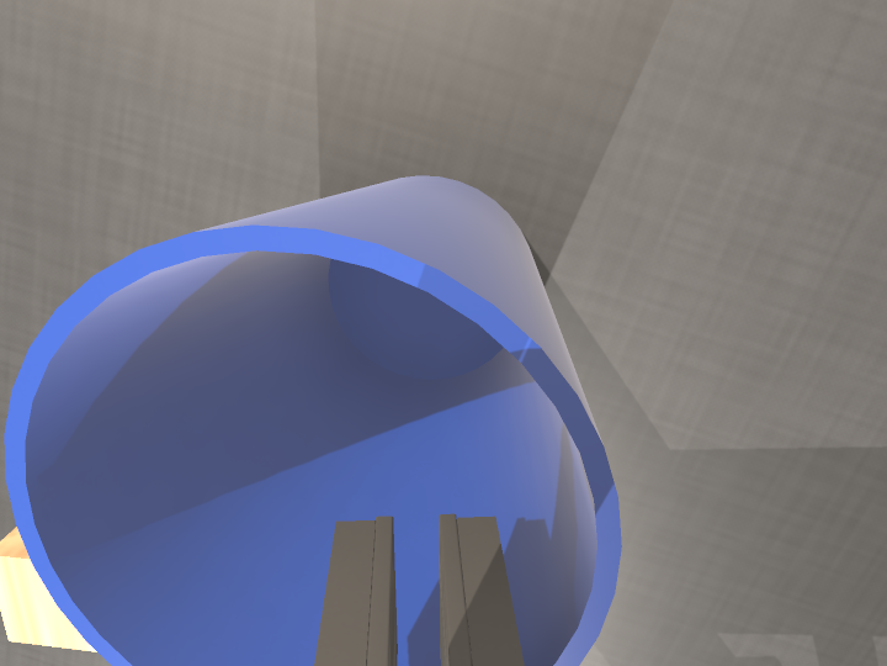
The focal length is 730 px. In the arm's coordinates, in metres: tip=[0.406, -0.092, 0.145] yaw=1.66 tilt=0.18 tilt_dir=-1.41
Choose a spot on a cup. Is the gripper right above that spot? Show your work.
Cup: pixel (307, 424)
Going straight down, the gripper lands at: (479, 329)
Error right in the picture: about -0.037 m
Error up in the picture: about -0.012 m
Picture right, in the arm's axes = (cos(yaw), sin(yaw)) = (cos(1.66), sin(1.66)) = (-0.089, 0.996)
Picture up, in the arm's axes = (-sin(yaw), cos(yaw)) = (-0.996, -0.089)
Move = error right * picture right + error up * picture up = -0.037 * (-0.089, 0.996) + (-0.012) * (-0.996, -0.089) = (0.015, -0.036) m
New position = tip + move = (0.406, -0.092) + (0.015, -0.036) = (0.421, -0.128) m
Length of the move = sqrt(0.015^2 + (-0.036)^2) = 0.039 m
Lined up (within 0.02 m)? 0.039 >= 0.02, so no
